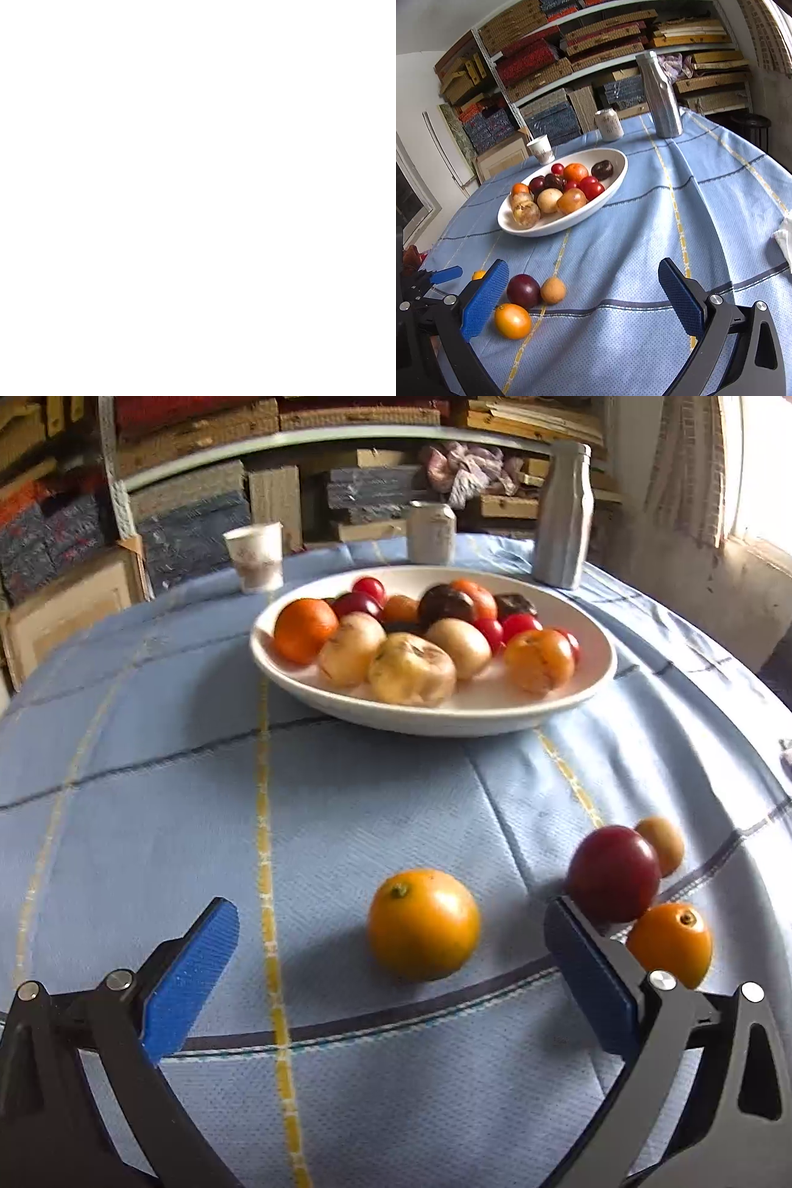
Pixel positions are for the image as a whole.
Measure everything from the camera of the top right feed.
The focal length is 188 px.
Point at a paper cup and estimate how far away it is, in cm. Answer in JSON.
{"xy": [541, 149], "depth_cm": 55.3}
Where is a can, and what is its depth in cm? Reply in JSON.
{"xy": [609, 124], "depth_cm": 47.4}
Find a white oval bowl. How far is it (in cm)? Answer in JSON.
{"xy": [614, 158], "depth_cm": 34.5}
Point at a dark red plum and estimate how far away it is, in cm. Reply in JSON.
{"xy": [523, 291], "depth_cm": 17.5}
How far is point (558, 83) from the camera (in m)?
1.126
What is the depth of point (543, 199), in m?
0.292
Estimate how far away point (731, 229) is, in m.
0.156
